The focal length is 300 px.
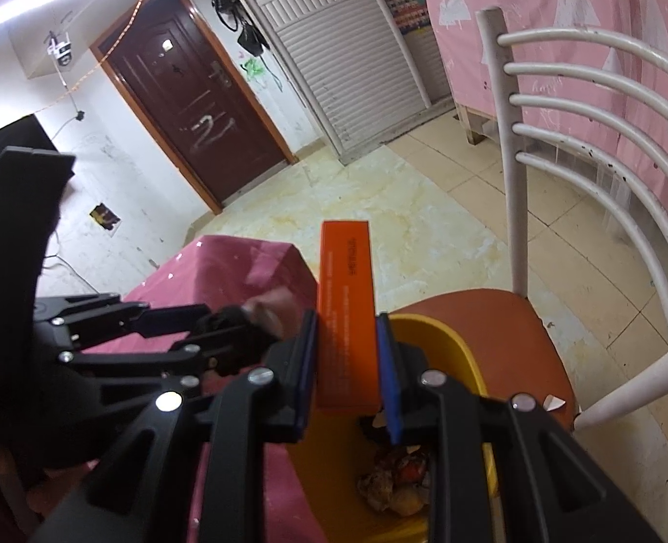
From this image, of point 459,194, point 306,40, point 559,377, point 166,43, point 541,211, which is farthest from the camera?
point 166,43

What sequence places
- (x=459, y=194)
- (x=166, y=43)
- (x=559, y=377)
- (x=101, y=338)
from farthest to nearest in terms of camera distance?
1. (x=166, y=43)
2. (x=459, y=194)
3. (x=559, y=377)
4. (x=101, y=338)

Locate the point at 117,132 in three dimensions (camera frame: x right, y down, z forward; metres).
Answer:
(-1.862, -1.132, 1.856)

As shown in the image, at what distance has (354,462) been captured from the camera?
365mm

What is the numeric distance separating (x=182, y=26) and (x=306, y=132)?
1.467 metres

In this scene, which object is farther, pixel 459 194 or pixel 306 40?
pixel 306 40

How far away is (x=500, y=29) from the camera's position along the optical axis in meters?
0.193

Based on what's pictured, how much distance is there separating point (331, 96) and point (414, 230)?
105.0 cm

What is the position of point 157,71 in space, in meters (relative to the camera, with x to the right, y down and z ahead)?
(-1.464, -1.577, 1.713)

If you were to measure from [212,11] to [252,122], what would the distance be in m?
1.045

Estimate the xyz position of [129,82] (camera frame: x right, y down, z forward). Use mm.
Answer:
(-1718, -1510, 1674)

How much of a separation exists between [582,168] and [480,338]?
0.929 meters

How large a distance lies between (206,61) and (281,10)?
0.907 m

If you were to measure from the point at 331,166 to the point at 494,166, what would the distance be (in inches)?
46.59

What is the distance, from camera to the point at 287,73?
1.517m

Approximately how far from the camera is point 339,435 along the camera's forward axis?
1.194 ft

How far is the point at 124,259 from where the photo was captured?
158.0cm

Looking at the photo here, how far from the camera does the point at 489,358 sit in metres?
0.393

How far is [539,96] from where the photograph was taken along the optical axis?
0.205 meters

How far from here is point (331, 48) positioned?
144.9cm

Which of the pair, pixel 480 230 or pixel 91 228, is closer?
pixel 480 230

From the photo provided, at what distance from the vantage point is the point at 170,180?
2.288 meters
